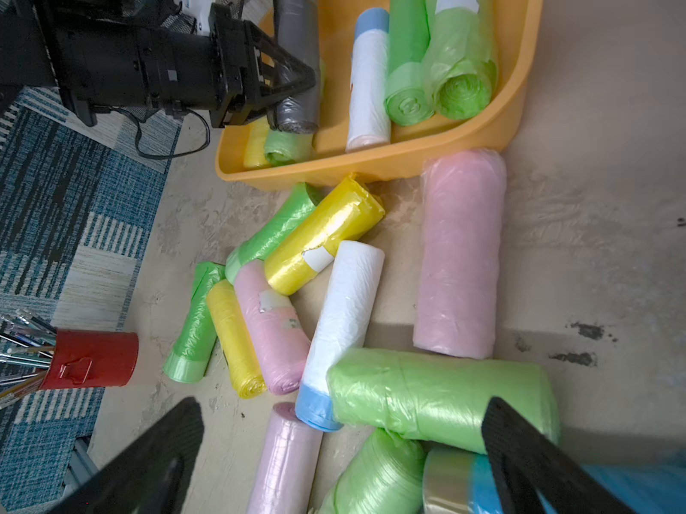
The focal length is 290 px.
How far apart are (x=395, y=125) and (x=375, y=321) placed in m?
0.187

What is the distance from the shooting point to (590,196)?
19.7 centimetres

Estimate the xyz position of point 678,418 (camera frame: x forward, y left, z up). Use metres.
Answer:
(0.154, -0.177, -0.080)

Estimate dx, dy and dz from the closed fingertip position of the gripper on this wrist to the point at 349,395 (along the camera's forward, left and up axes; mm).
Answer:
(112, -5, -42)

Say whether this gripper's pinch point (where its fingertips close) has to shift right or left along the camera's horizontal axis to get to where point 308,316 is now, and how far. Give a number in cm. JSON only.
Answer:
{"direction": "left", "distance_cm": 3.8}

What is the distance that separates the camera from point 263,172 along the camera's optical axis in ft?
0.991

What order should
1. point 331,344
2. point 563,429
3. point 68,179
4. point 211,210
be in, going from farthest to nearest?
point 68,179
point 211,210
point 331,344
point 563,429

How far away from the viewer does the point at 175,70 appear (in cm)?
23.9

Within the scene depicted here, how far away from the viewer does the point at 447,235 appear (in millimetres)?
200

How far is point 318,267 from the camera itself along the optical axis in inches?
11.48

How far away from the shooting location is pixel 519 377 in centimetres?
16.2

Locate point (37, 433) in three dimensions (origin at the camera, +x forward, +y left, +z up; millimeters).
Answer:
(558, 594, -321)

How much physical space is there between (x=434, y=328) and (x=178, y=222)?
1.826 feet

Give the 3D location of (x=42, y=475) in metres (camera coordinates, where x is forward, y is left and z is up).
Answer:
(0.564, 0.590, -0.400)

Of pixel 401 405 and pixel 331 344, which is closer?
pixel 401 405

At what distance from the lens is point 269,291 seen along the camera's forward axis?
304mm

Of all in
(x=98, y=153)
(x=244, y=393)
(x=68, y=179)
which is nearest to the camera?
(x=244, y=393)

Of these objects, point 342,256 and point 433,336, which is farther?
point 342,256

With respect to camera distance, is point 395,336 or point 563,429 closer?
point 563,429

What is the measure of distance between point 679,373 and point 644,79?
0.176 m

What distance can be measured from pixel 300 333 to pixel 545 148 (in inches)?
9.96

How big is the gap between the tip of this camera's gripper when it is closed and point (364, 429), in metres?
0.177

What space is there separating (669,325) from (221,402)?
417 millimetres

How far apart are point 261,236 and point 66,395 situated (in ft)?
2.000

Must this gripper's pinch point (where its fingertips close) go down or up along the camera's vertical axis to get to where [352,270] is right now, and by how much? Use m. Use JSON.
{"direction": "up", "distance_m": 0.039}

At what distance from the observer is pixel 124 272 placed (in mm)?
670

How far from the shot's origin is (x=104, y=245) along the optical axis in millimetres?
638
